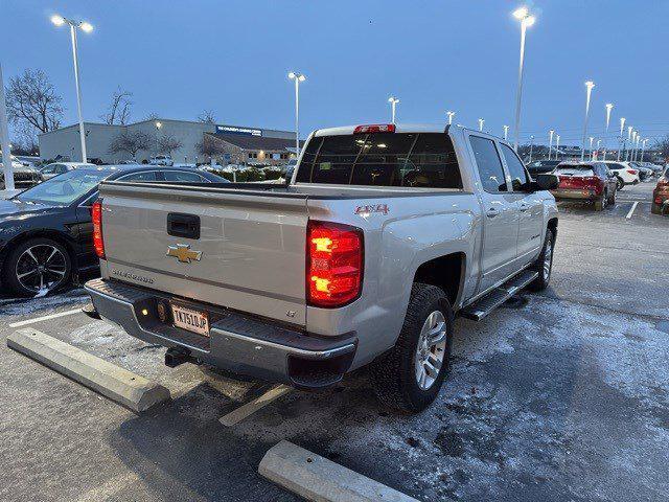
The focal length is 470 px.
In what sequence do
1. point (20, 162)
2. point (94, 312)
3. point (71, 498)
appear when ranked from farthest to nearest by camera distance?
point (20, 162) → point (94, 312) → point (71, 498)

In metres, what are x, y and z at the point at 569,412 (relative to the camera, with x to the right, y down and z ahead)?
(1.64, 1.13, 3.30)

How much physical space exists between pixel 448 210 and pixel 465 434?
1.48m

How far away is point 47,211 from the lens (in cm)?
582

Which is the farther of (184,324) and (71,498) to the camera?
(184,324)

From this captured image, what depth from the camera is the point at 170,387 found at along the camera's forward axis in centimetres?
358

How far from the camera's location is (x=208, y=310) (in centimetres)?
277

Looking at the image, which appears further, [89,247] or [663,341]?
[89,247]

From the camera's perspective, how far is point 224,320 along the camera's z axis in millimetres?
2594

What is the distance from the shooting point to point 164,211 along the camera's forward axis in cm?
292

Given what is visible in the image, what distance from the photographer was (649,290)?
6547 millimetres

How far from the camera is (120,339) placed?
14.7ft

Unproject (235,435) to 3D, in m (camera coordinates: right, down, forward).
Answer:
(-0.62, 1.16, 2.97)

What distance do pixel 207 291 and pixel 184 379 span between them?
1.30 m

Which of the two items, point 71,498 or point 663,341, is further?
point 663,341

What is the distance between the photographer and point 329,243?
2.32m

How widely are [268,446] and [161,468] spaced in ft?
2.00

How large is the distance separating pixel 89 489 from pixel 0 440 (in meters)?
0.89

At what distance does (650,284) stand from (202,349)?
22.2 feet

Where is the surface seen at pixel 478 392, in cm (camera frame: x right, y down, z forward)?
(108, 107, 357)

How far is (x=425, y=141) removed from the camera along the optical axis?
13.5 feet

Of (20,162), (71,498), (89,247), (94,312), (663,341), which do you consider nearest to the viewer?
(71,498)

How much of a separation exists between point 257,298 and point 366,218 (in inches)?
28.6
